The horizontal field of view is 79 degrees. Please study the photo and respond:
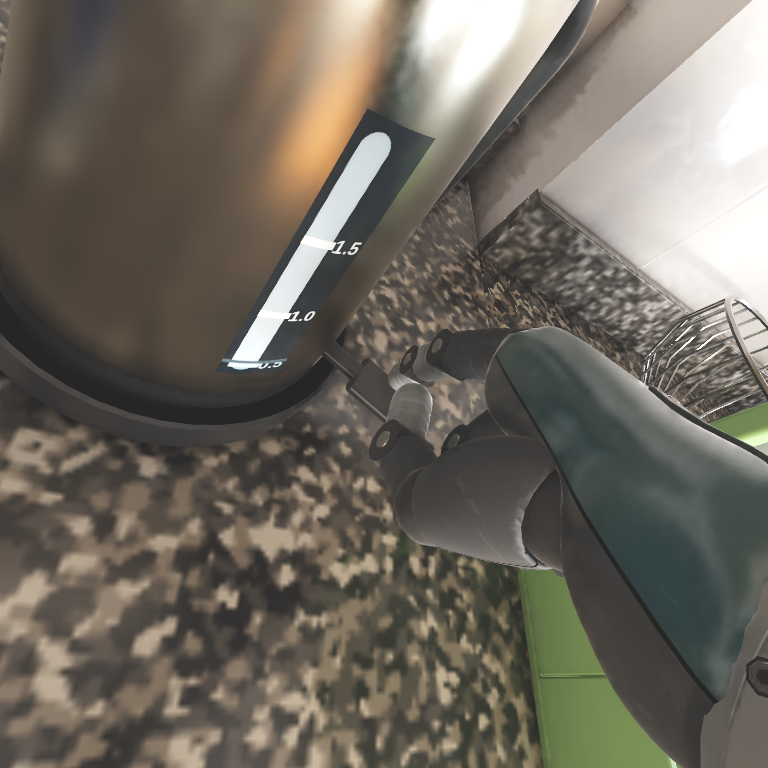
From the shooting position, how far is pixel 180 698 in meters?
0.170

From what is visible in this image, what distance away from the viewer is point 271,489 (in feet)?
0.741

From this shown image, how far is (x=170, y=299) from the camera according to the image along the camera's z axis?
149mm

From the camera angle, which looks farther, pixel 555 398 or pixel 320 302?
pixel 320 302

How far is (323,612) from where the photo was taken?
214mm

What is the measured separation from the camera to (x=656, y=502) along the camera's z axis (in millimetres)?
72

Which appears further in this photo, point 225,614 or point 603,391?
point 225,614

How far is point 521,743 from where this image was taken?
24.4 cm

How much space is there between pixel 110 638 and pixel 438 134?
0.196 meters

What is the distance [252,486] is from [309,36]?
18.0cm

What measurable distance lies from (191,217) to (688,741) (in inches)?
5.77

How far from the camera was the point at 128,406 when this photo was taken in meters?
0.185

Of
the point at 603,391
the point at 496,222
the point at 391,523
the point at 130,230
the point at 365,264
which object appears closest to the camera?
the point at 603,391

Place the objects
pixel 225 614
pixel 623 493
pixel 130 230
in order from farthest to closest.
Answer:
pixel 225 614 > pixel 130 230 > pixel 623 493

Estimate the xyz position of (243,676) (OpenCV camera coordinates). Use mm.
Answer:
(-55, 115, 184)

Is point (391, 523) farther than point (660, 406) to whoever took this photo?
Yes

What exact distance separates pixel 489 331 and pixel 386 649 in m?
0.164

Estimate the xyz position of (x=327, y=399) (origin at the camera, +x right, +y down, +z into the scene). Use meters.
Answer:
(-0.033, 0.009, 0.271)

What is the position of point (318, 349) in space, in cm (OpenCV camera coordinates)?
(-2.9, -1.5, 20.7)

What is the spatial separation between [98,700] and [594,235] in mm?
493

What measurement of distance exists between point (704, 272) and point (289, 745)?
553mm

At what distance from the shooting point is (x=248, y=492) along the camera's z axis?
0.219 metres

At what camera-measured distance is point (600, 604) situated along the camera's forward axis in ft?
0.242
